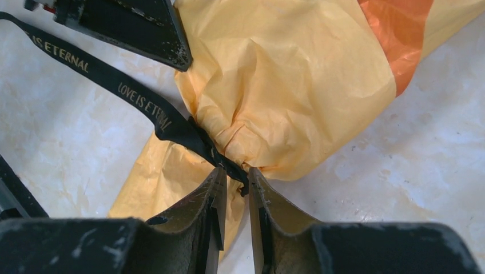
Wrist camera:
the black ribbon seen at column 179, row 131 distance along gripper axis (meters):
0.040
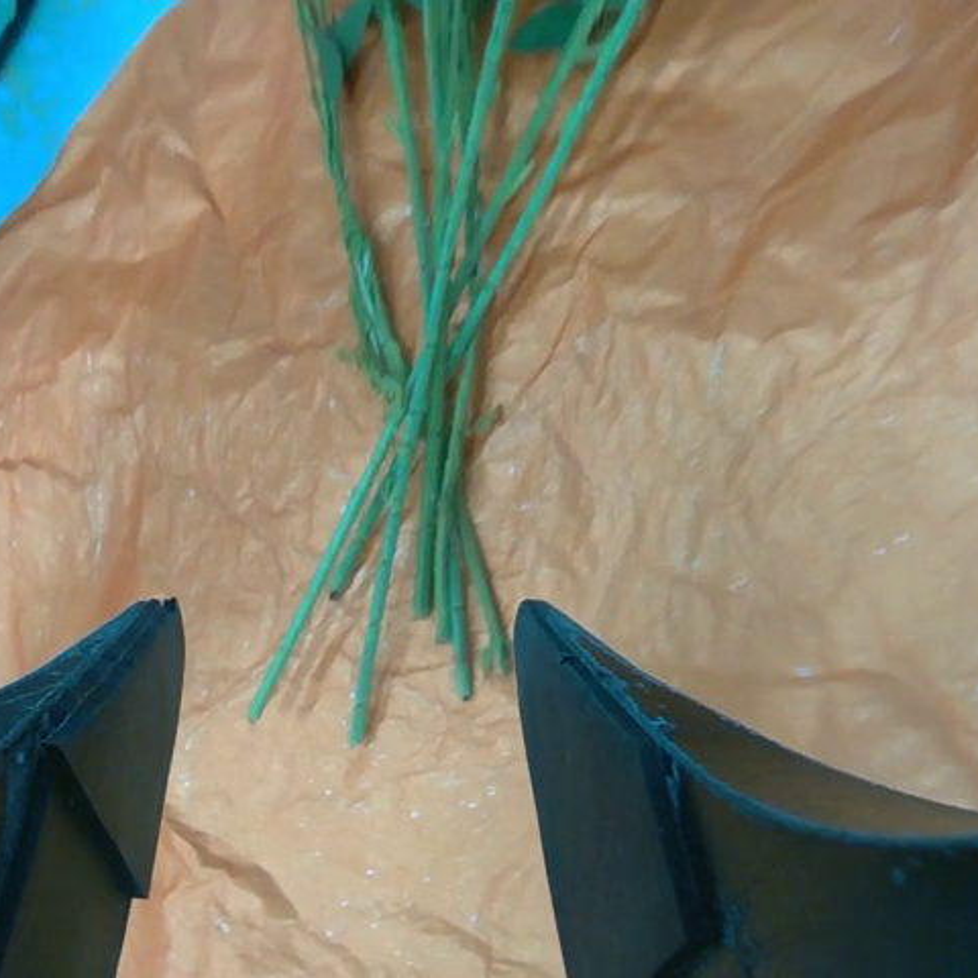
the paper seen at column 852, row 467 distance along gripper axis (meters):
0.086
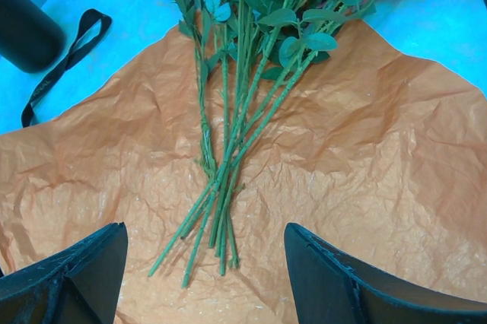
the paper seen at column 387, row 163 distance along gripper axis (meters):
0.128
